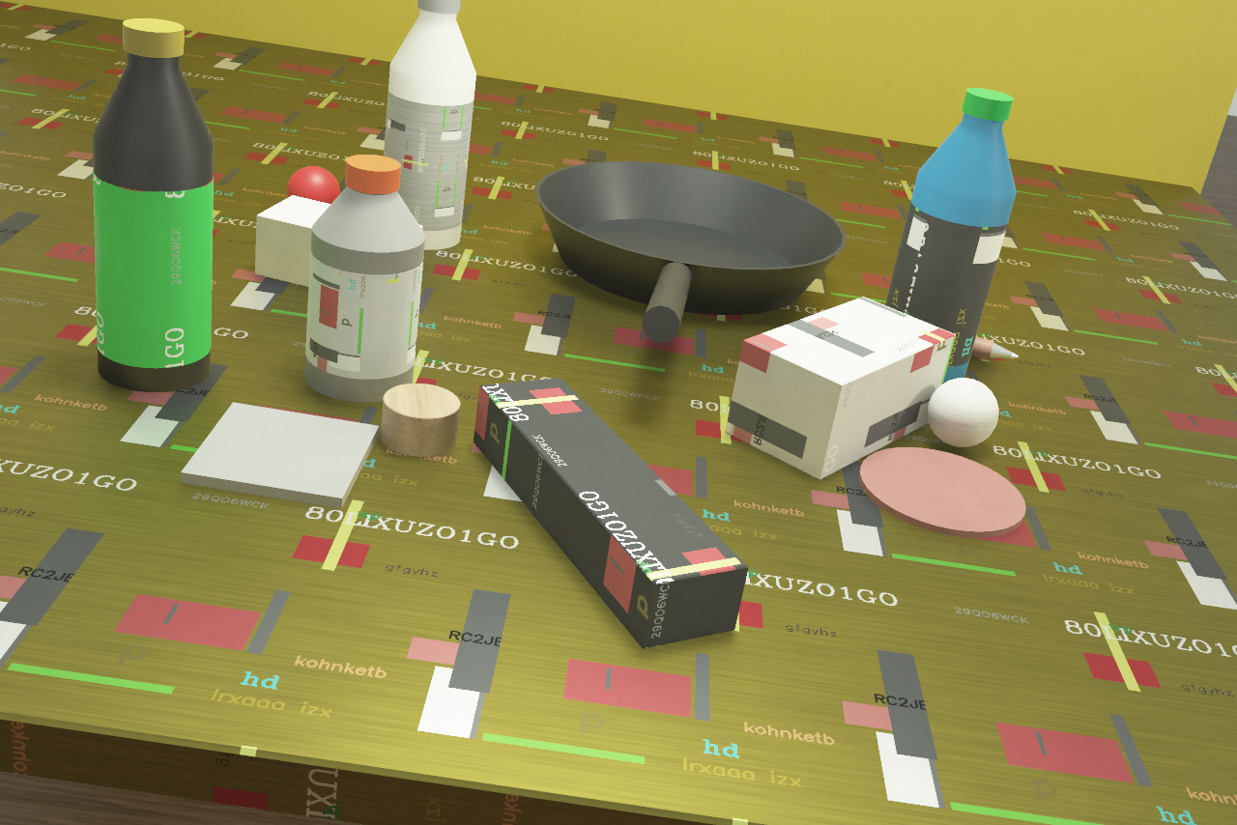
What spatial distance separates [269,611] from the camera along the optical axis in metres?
0.62

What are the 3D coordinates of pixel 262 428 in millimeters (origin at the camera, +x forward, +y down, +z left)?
(752, 9, 191)

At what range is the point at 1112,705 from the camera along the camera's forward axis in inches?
25.43

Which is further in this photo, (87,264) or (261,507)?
(87,264)

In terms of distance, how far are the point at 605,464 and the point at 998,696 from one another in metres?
0.22

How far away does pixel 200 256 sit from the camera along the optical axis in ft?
2.51

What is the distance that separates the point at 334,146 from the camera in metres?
1.24

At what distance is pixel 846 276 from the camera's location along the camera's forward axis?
112.2 centimetres

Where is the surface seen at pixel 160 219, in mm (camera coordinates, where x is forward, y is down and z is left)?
(739, -102, 242)

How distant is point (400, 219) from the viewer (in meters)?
0.78

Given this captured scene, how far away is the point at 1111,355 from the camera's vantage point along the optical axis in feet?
3.44

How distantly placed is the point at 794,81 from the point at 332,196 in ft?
2.16

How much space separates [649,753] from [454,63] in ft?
1.92

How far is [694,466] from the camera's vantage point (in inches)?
31.37

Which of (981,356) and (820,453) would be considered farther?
(981,356)

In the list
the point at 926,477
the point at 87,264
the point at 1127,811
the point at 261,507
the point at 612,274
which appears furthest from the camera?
the point at 612,274

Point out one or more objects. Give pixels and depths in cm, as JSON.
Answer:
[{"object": "cylinder", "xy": [419, 419], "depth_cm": 74.9}, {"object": "box", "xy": [610, 513], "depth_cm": 66.3}]

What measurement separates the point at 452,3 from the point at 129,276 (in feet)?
1.13
